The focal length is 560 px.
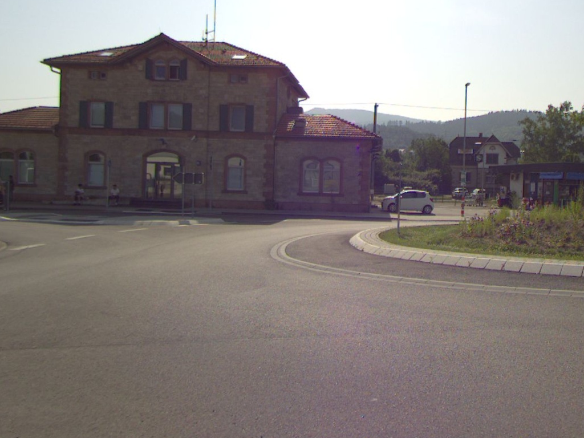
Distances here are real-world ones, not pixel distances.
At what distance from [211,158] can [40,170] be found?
11.3 metres

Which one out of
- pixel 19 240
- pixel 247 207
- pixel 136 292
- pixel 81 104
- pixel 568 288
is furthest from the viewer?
pixel 81 104

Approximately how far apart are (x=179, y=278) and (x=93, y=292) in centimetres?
159

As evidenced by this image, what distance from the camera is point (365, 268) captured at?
34.3 ft

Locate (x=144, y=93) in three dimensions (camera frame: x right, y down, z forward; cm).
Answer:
(-919, -760, 3646)

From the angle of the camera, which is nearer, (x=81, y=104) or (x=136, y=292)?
(x=136, y=292)

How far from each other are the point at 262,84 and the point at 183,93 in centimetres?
492

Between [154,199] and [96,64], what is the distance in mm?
9394

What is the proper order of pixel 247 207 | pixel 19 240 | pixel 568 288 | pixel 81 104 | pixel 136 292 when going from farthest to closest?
pixel 81 104 → pixel 247 207 → pixel 19 240 → pixel 136 292 → pixel 568 288

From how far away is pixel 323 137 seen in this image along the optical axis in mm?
35234

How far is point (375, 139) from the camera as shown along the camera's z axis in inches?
1418

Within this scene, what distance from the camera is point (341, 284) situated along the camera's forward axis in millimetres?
8824

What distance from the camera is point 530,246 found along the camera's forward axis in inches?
481

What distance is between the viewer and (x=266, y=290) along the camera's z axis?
8.64 m

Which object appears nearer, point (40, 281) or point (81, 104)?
point (40, 281)

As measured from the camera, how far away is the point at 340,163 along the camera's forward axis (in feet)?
116

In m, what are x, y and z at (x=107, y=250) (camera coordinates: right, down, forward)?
(-4.62, 0.75, 14.96)

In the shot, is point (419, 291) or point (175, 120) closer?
point (419, 291)

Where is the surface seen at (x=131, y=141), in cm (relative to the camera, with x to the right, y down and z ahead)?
(-1000, -475, 3668)

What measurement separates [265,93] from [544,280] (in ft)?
94.7

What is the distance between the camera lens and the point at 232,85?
35.7 m

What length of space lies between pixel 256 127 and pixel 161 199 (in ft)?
23.4

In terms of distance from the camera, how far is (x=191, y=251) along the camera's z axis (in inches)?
569
